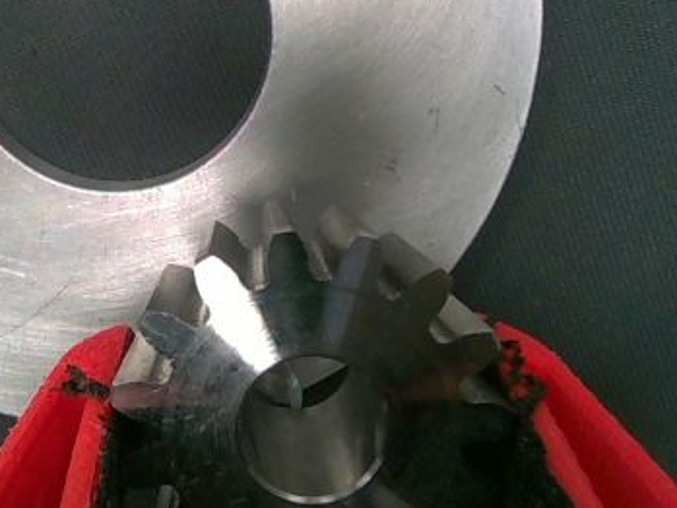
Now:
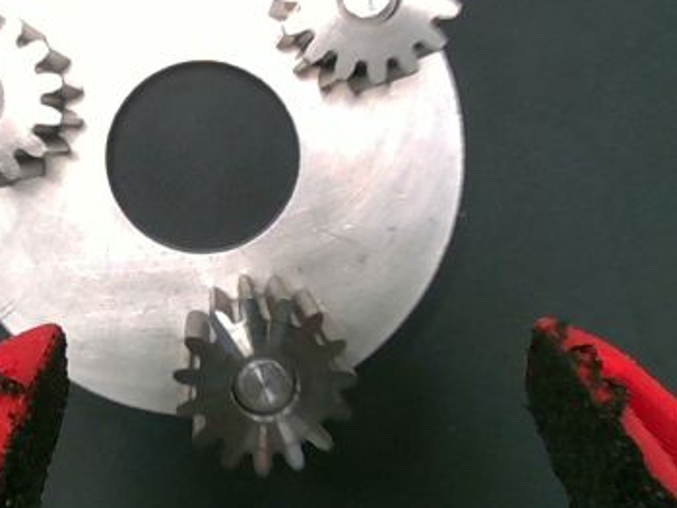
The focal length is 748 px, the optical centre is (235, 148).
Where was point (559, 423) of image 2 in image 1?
on the gripper
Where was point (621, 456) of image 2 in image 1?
on the gripper
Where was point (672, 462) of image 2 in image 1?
on the gripper
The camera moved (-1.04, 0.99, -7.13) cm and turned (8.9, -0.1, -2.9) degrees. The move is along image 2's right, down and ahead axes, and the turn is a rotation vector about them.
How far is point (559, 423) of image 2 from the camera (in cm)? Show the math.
In image 1: it moves with the camera, so can't triangulate
Depth by eye ~ 8.6 cm
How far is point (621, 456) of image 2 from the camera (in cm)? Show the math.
In image 1: it moves with the camera, so can't triangulate
Depth by eye ~ 7.4 cm
